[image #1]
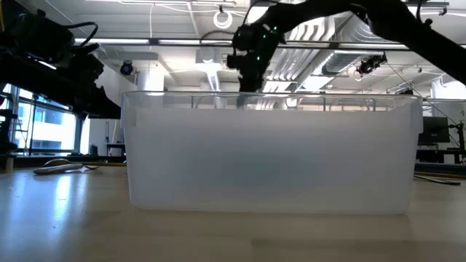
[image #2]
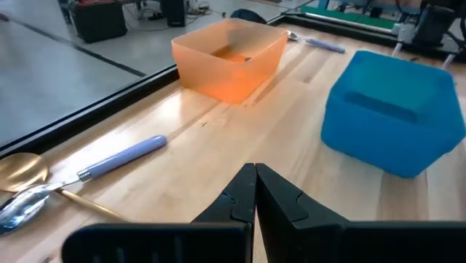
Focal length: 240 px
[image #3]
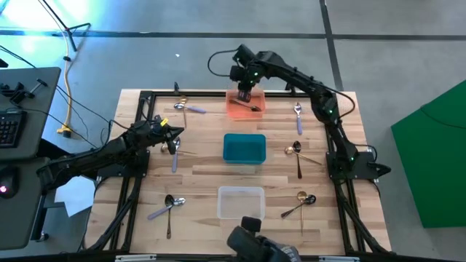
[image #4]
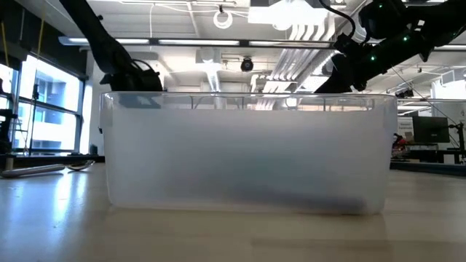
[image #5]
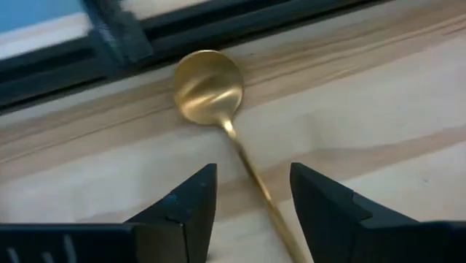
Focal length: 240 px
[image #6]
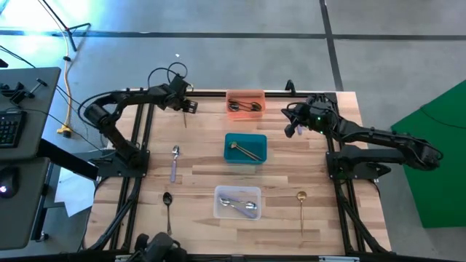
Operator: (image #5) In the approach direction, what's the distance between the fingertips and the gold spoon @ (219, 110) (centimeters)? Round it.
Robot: 5 cm
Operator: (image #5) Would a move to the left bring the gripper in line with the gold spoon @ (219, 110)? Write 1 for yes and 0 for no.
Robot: 1
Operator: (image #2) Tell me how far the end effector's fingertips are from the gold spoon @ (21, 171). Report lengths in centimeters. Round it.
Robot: 25 cm
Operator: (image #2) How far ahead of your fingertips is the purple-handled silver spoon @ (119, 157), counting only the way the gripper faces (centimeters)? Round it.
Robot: 12 cm
